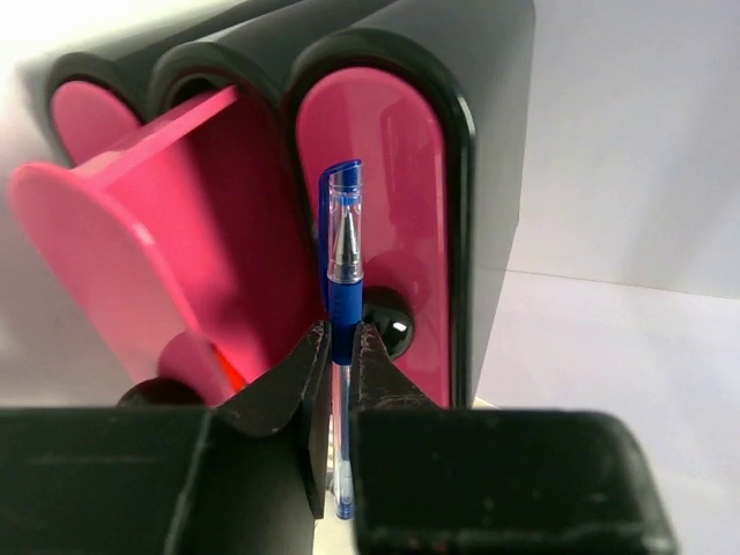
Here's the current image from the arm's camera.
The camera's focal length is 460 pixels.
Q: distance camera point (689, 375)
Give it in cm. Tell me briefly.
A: Point (689, 375) appears at a camera distance of 58.7 cm.
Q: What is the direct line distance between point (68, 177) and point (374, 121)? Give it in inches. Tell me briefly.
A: The actual distance between point (68, 177) and point (374, 121) is close to 3.3 in.
